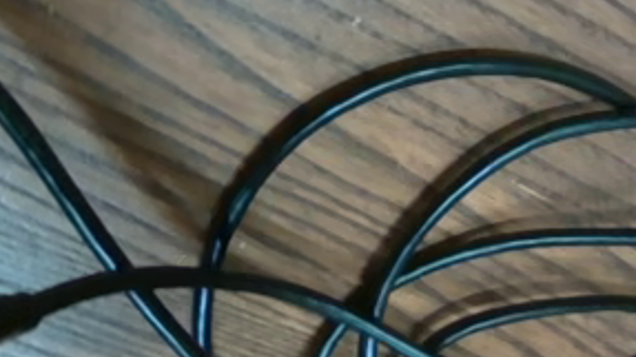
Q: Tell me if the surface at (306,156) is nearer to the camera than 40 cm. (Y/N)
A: Y
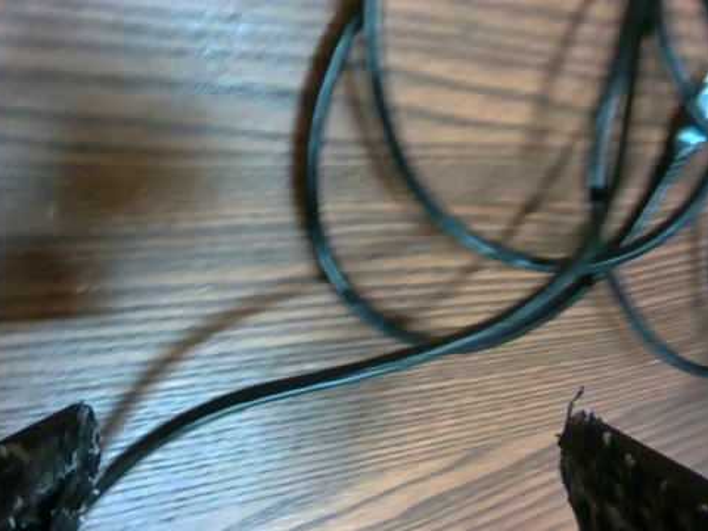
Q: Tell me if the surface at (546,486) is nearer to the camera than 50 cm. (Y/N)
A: Y
